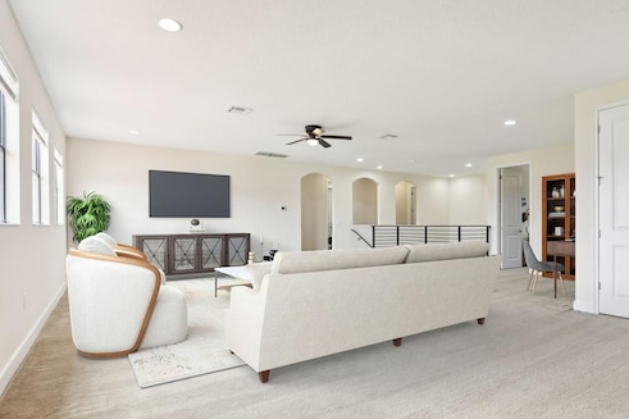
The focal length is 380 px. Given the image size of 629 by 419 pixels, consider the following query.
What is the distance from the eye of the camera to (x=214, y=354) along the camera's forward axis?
295 cm

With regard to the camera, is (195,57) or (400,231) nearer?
(195,57)

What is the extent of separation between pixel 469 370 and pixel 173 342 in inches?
93.5

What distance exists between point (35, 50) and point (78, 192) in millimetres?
3914

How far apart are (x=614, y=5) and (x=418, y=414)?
293cm

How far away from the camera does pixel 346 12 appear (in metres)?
2.67

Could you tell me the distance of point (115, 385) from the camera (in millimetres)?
2440

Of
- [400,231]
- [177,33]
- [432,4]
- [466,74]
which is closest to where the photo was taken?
[432,4]

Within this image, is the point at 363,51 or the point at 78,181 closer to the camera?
the point at 363,51

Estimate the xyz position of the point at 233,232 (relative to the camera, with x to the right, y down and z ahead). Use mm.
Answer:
(-1688, 503, 8062)

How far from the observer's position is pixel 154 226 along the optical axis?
735 centimetres

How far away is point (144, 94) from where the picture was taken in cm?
442

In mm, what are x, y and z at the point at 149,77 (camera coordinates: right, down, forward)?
(-1637, -1306, 3926)

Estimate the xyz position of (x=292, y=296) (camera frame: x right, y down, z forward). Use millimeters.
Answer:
(-134, 558, 2387)

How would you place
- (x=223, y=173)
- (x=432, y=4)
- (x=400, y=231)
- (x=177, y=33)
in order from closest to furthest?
1. (x=432, y=4)
2. (x=177, y=33)
3. (x=223, y=173)
4. (x=400, y=231)

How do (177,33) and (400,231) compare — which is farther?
(400,231)

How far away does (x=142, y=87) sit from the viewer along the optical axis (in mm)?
4214

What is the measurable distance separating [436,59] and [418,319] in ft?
7.51

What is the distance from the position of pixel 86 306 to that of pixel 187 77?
233 centimetres

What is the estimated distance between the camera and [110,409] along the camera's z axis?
6.94ft

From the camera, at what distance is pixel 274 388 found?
2.35 m

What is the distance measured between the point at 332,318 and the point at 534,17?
2.56 meters

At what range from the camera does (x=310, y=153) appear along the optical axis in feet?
25.9
